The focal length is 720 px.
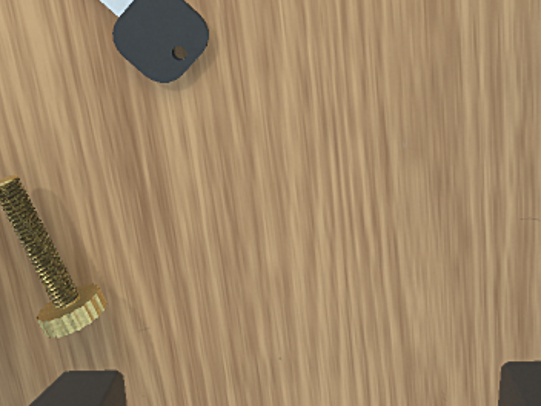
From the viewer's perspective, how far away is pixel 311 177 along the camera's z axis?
20.7 centimetres

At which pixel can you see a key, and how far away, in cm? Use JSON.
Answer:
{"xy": [139, 17], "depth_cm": 19.1}

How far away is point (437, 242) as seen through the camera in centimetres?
21.2

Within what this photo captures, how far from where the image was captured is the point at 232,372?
0.234m

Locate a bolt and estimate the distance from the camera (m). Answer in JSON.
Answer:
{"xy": [57, 282], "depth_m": 0.212}

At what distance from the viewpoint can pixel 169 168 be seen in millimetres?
210

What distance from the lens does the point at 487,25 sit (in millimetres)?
187

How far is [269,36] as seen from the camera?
0.193 meters

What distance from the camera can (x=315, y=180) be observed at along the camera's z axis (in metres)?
0.207

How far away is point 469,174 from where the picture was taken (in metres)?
0.203
